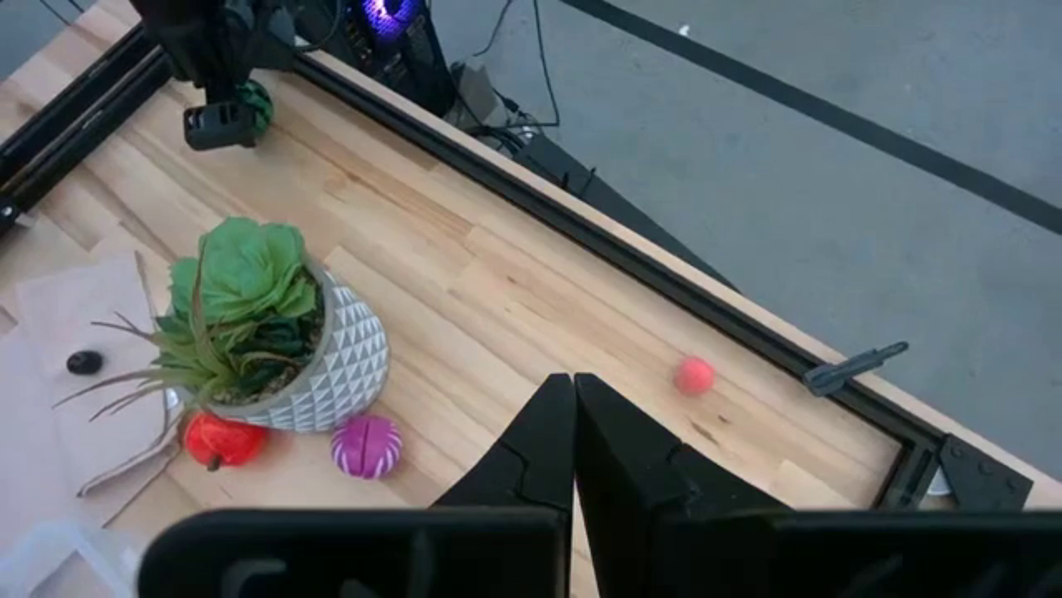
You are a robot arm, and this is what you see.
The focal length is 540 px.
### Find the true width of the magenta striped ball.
5.3 cm

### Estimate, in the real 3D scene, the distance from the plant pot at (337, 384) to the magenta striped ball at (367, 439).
5.6 cm

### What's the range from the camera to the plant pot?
40.5 cm

